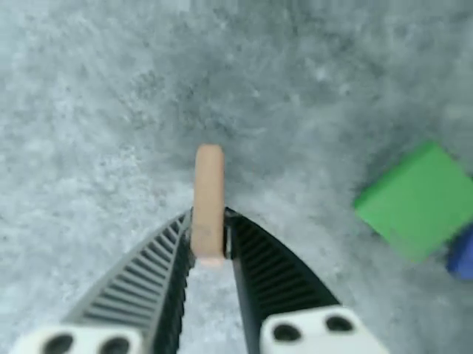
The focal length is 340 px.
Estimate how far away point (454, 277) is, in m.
0.162
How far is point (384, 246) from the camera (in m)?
0.158
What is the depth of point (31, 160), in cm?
14.7
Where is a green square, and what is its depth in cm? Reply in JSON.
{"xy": [419, 204], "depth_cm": 13.2}
